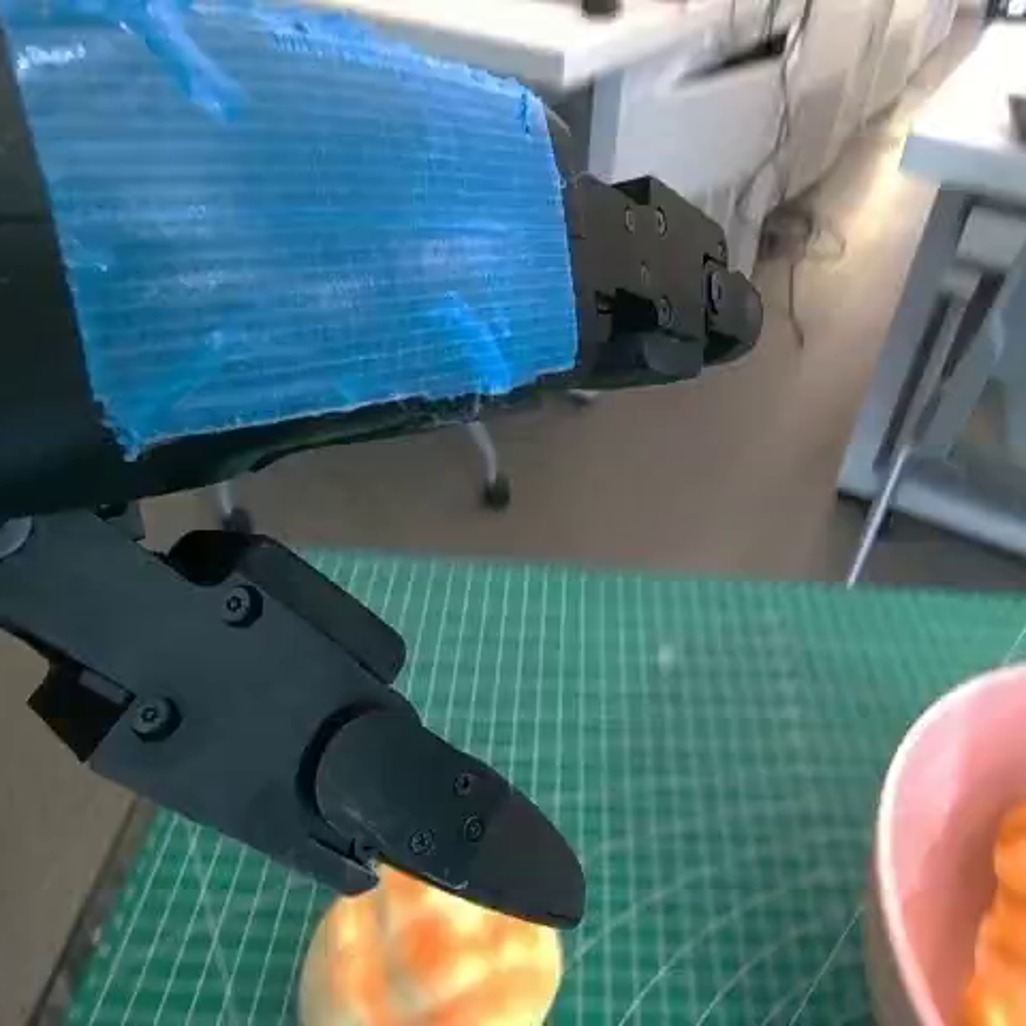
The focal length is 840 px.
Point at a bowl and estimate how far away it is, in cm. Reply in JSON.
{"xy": [922, 836], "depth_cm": 28.5}
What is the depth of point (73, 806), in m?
0.96
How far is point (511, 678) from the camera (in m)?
0.39
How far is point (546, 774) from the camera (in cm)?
35.3
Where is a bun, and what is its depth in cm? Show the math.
Position in the image: (434, 962)
Edge pixels: (311, 946), (561, 946)
Size in the image = 561 - 311 = 250 px
Actual size ≈ 7.7 cm
Depth = focal length * actual size / size in the image = 840 * 7.7 / 250 = 25.9 cm
